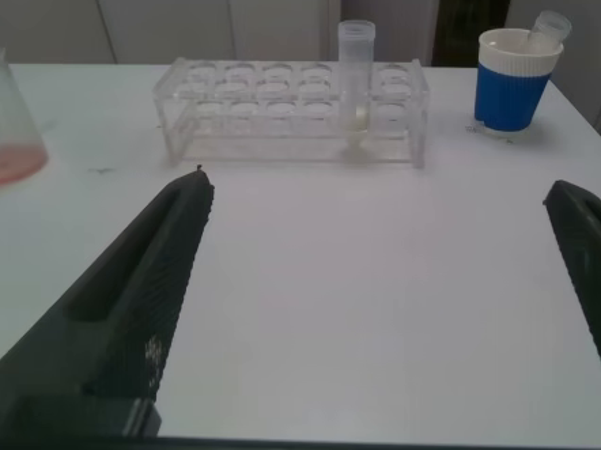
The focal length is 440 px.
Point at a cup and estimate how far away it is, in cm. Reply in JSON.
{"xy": [518, 57], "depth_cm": 39.7}
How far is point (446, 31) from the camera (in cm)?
287.0
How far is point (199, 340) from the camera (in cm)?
27.2
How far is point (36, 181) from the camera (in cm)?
39.8
